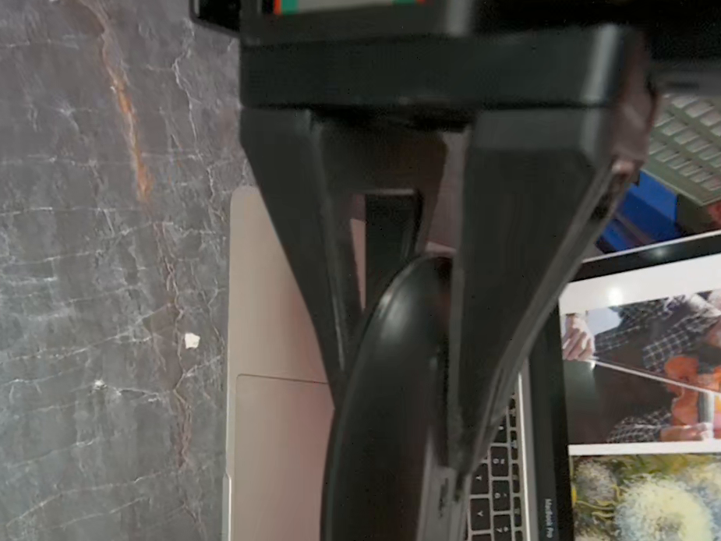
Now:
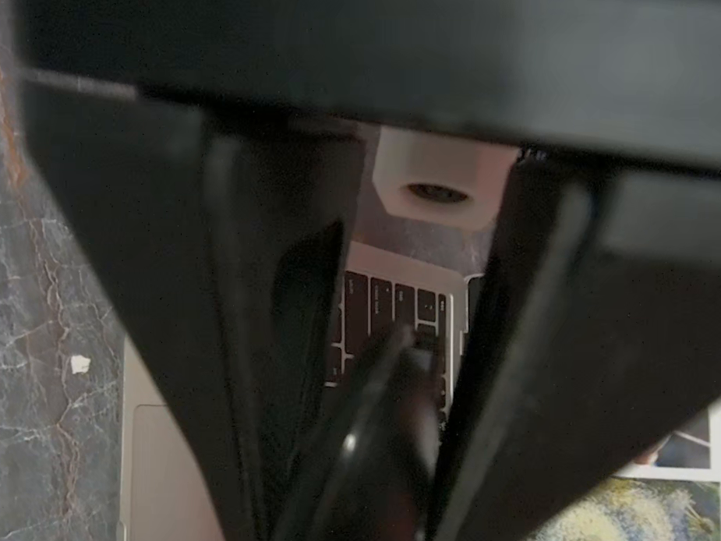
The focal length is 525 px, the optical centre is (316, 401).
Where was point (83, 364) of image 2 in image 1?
[194, 340]
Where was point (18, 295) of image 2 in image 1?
[144, 282]
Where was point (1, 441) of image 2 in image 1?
[131, 401]
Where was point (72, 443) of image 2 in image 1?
[186, 407]
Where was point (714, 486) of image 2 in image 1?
out of view
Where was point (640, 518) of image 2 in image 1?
out of view
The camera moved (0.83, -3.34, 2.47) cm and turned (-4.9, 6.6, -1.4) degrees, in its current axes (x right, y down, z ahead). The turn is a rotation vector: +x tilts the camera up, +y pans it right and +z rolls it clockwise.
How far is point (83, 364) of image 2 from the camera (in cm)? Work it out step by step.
Same point in image 1: (194, 340)
Lens distortion: small
Without the rotation = (194, 340) rotated by (4.9, -6.6, 1.4) degrees = (128, 287)
Disparity in y = 287 − 364 = -77 px
Pixels from centre = 287 − 401 = -114 px
Depth = (focal length × move down − pixels from centre × move ahead) / disparity = (525 × (-3.34) − (-114) × 2.47) / (-77) = (-1753.5 − (-281.58)) / (-77) = -1471.92 / (-77) = 19.1 cm
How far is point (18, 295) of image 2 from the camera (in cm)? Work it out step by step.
Same point in image 1: (144, 282)
Lens distortion: small, but non-square pixels can throw off triangulation
Estimated depth ≈ 18.7 cm
